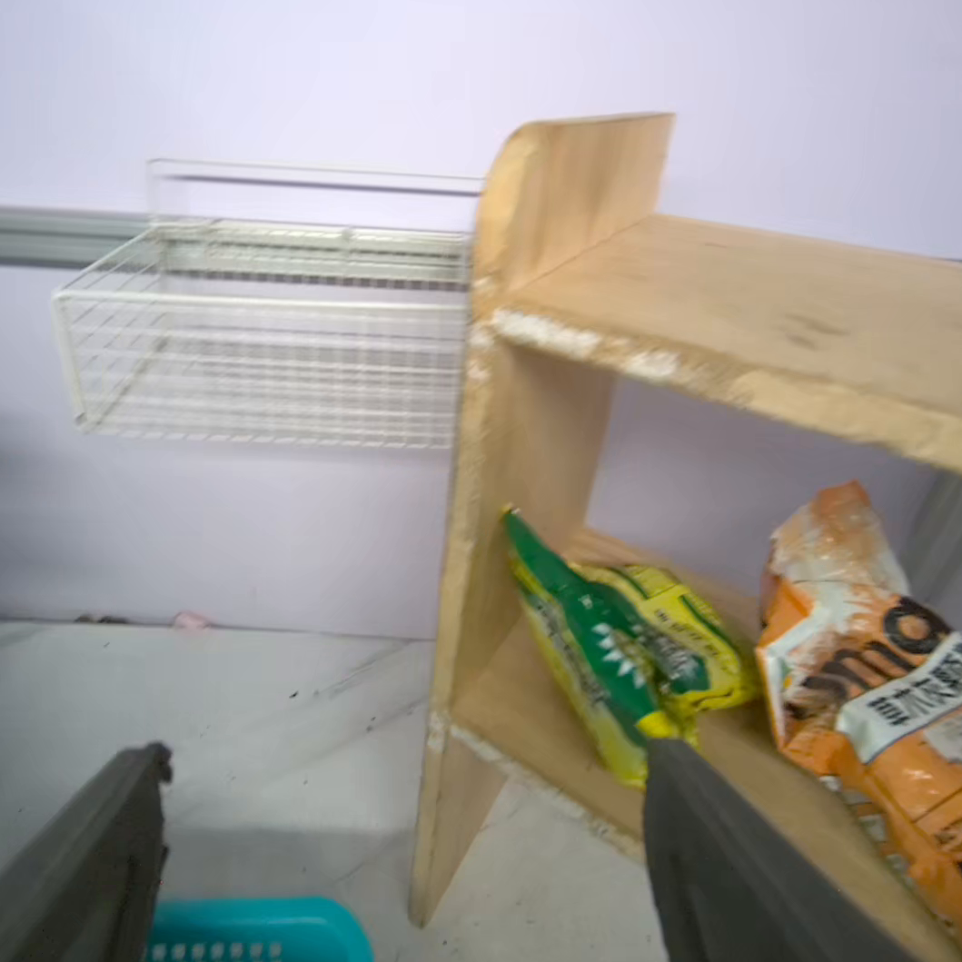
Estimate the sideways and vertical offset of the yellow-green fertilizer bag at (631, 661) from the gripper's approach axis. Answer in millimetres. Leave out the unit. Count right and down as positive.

(89, 92)

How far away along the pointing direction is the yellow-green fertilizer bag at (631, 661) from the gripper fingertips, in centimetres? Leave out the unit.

11.1

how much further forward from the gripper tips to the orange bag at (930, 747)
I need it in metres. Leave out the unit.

0.115

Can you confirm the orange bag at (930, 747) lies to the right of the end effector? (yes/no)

Yes.

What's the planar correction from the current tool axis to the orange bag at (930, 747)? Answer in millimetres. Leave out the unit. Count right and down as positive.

(225, 141)

